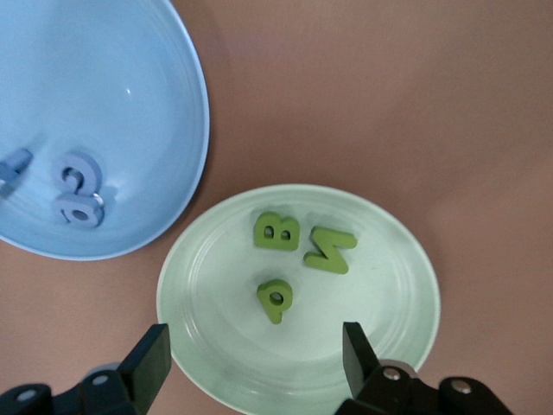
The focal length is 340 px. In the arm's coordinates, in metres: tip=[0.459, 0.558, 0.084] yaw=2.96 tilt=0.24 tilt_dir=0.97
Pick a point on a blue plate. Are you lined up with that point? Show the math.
Blue plate: at (112, 86)
Where the gripper would land: (273, 252)
Gap right in the picture ≈ -0.102 m
Gap up in the picture ≈ 0.117 m
Picture right, in the arm's axes = (cos(yaw), sin(yaw)) = (cos(2.96), sin(2.96)) = (-0.984, 0.181)
Picture up, in the arm's axes = (-sin(yaw), cos(yaw)) = (-0.181, -0.984)
Move = gap right × picture right + gap up × picture up = -0.102 × (-0.984, 0.181) + 0.117 × (-0.181, -0.984) = (0.079, -0.134) m
New position = tip + move = (0.459, 0.558) + (0.079, -0.134) = (0.538, 0.424) m
Length of the move = √(0.079² + (-0.134)²) = 0.156 m
Lined up (within 0.02 m)? 0.156 ≥ 0.02, so no
